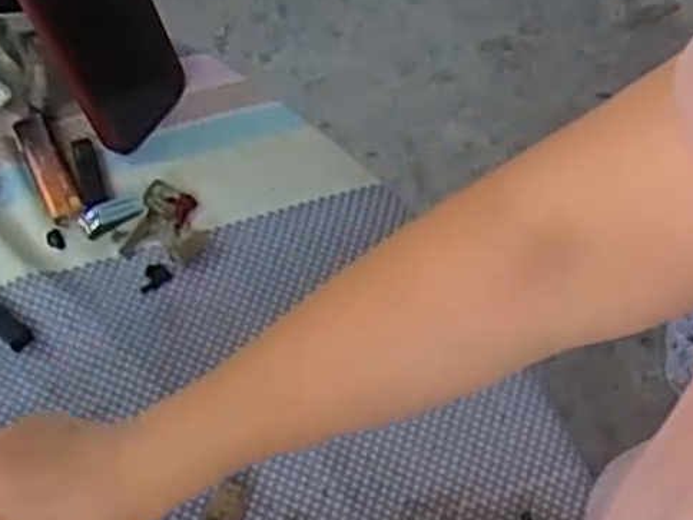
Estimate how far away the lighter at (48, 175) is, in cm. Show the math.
Opposite edges: (25, 118), (71, 223)
Physical size ≈ 7.1 cm
Size in pixels = √((71 - 25)² + (223 - 118)²) = 115 px
Focal length ≈ 940 px
Depth = focal length × physical size / size in pixels = 940 × 7.1 / 115 = 58.0 cm
